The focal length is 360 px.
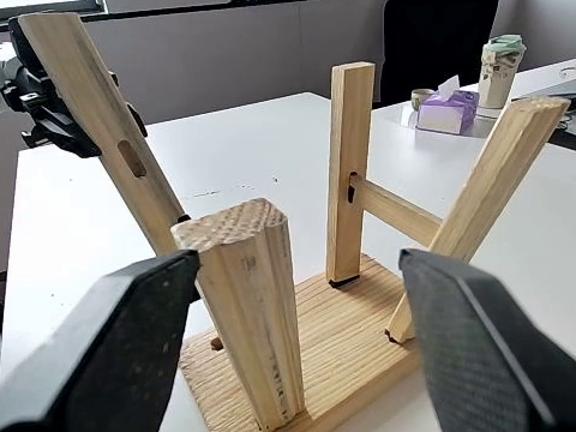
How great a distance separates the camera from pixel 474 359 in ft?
0.202

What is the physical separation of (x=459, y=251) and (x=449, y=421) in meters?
0.142

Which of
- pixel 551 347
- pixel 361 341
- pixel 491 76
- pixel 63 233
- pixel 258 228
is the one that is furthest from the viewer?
pixel 491 76

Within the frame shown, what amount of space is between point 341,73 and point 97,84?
0.172 metres

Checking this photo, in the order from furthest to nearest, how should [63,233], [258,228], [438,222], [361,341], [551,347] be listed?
[63,233]
[361,341]
[438,222]
[258,228]
[551,347]

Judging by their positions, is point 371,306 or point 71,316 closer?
point 71,316

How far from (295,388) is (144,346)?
0.600 ft

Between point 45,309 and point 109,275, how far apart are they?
0.416m

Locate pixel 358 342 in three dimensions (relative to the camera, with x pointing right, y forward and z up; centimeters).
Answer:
(5.9, 29.8, -10.7)

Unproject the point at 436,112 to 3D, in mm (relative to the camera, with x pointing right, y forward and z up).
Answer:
(302, 737, 211)

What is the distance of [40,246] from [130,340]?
1.771ft

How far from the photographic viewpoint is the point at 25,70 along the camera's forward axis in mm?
318

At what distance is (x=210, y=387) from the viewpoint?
0.277m

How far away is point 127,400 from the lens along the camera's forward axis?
6.8 cm

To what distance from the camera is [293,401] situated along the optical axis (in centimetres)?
23.6

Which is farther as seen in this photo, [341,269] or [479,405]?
[341,269]

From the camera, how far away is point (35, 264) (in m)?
0.483

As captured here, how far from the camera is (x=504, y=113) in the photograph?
0.164 metres

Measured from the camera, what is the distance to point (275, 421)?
0.237 meters

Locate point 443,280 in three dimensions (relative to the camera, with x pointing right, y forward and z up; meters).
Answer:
(0.033, 0.074, -0.014)

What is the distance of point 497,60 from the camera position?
76.4cm

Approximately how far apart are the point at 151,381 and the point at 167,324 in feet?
0.041

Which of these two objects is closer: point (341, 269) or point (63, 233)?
point (341, 269)
